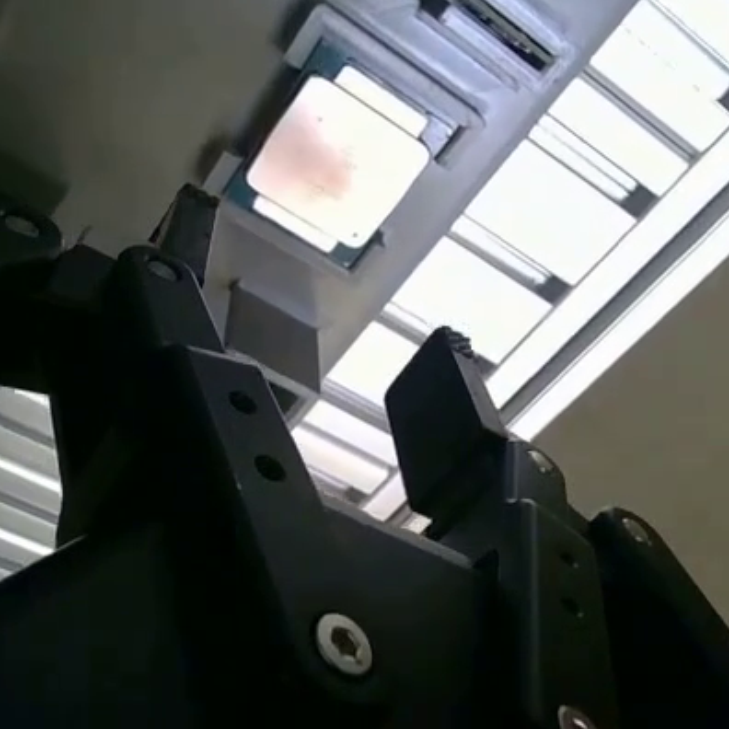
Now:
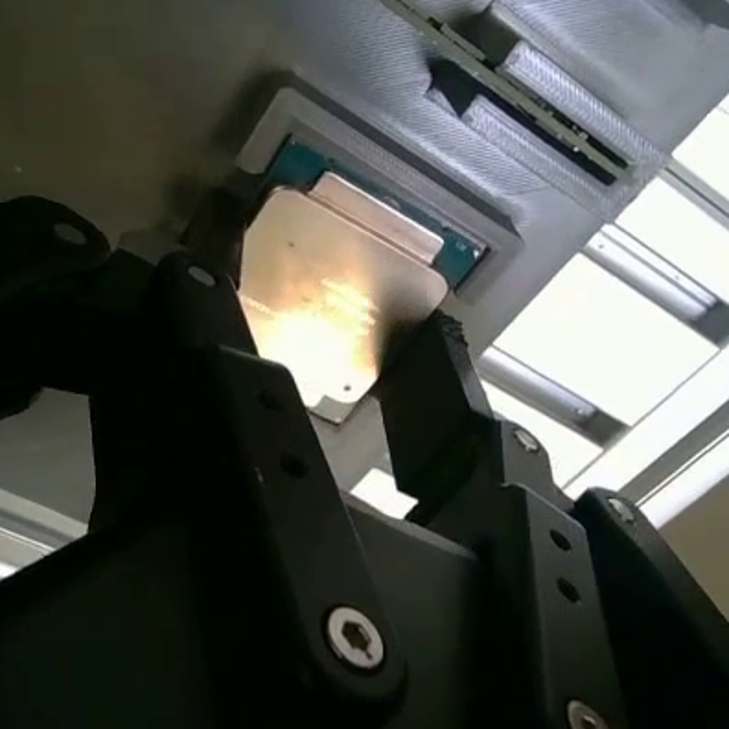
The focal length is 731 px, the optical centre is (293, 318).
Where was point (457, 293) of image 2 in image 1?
[437, 161]
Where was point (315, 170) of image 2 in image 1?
[338, 65]
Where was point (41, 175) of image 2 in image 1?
[141, 73]
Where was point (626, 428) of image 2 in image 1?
[570, 287]
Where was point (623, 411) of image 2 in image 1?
[567, 273]
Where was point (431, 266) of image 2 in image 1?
[418, 139]
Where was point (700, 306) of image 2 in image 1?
[624, 191]
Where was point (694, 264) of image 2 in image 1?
[614, 150]
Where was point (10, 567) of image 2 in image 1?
hidden
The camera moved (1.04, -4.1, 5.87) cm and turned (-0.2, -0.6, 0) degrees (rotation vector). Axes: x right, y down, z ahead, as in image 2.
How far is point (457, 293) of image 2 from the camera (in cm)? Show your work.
Match in image 1: (437, 161)
Lens distortion: small
With the camera's turn undone = (437, 161) rotated by (0.2, 0.6, 0) degrees = (445, 158)
Shift in y = 158 - 293 = -135 px
Pixels from centre = 158 - 318 = -160 px
Depth = (focal length * move down - pixels from centre * move ahead) / shift = (731 * (-4.1) - (-160) * 5.87) / (-135) = (-2997.1 - (-939.2)) / (-135) = -2057.9 / (-135) = 15.2 cm
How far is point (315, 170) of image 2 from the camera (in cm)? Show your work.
Match in image 1: (338, 65)
Lens distortion: small
With the camera's turn undone = (338, 65) rotated by (0.2, 0.6, 0) degrees = (346, 62)
Shift in y = 62 - 170 = -108 px
Pixels from centre = 62 - 318 = -256 px
Depth = (focal length * move down - pixels from centre * move ahead) / shift = (731 * (-4.1) - (-256) * 5.87) / (-108) = (-2997.1 - (-1502.72)) / (-108) = -1494.38 / (-108) = 13.8 cm
